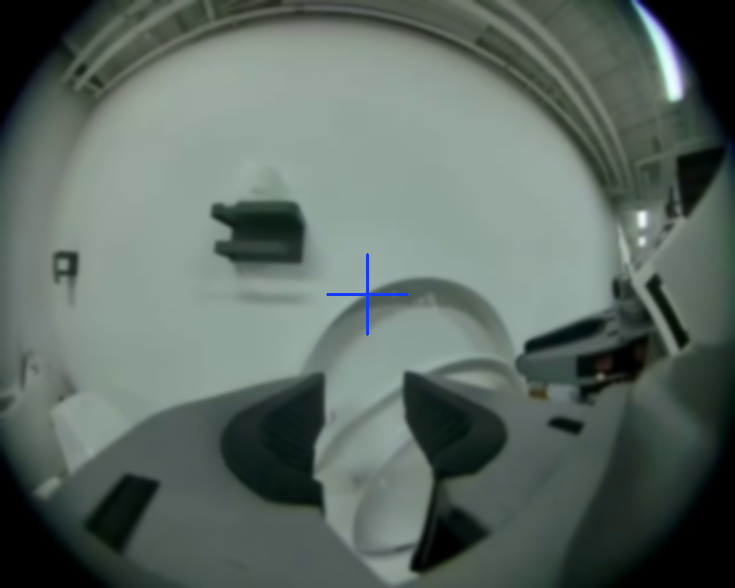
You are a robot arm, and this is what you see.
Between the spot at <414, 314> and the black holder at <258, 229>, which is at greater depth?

The black holder at <258, 229> is farther.

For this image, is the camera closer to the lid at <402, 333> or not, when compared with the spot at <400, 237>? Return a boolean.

true

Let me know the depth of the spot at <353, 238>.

Roughly 38.1 cm from the viewpoint.

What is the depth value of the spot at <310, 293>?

Around 36.9 cm.

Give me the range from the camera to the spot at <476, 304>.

The spot at <476, 304> sits about 23.2 cm away.

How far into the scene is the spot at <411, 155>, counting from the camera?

That's 39.9 cm.

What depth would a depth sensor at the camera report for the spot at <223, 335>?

Around 33.2 cm.

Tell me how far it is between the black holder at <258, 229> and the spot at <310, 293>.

Roughly 18.2 cm in a straight line.

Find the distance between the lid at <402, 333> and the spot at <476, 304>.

My estimate is 12.2 cm.

